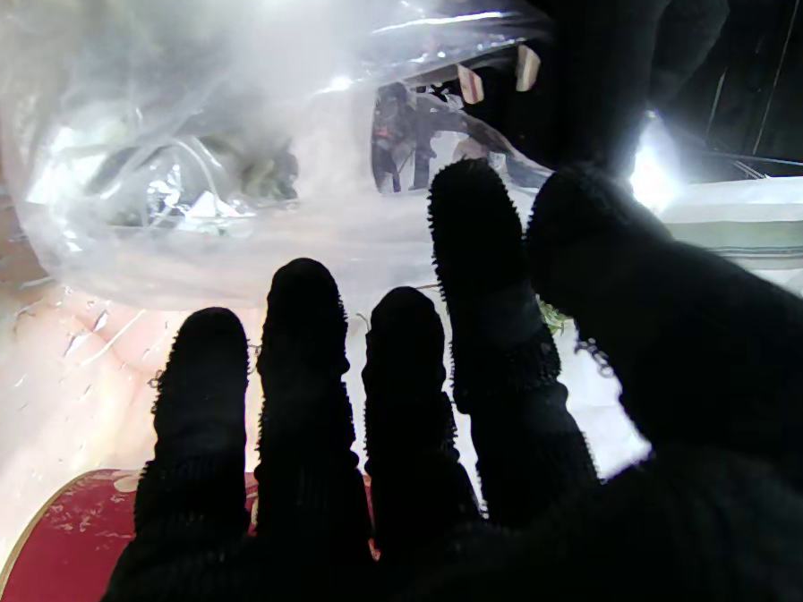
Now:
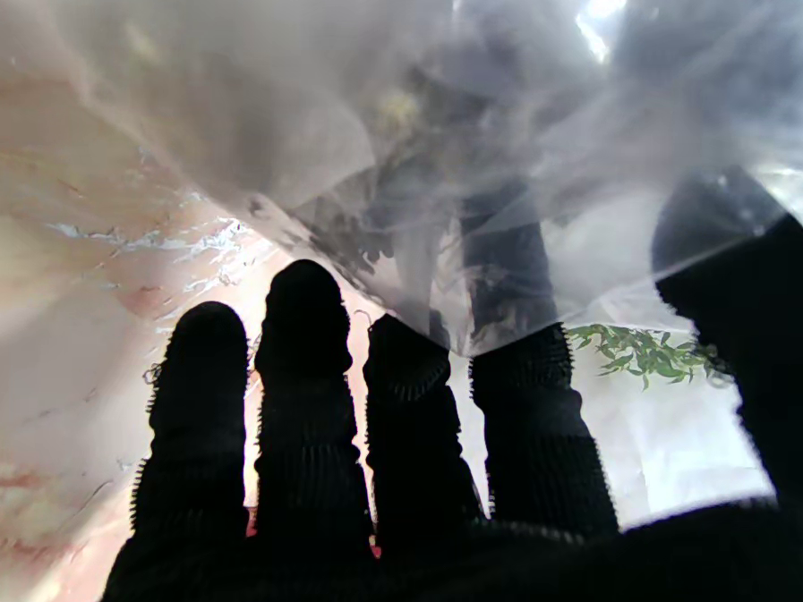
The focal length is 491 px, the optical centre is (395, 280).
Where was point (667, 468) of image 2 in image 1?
hidden
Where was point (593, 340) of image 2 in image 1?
hidden
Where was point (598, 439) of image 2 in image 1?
hidden
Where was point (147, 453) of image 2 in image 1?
out of view
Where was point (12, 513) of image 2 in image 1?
out of view
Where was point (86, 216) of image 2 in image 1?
out of view
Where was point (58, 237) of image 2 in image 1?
out of view
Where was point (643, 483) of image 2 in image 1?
hidden
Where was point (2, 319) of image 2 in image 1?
out of view
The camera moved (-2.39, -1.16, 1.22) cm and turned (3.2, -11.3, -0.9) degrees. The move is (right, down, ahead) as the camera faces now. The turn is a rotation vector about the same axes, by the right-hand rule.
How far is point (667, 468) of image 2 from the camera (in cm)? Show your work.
Match in image 1: hidden, so can't triangulate
Depth ≈ 50.9 cm
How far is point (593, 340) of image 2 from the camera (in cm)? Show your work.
Match in image 1: hidden, so can't triangulate
Depth ≈ 69.8 cm
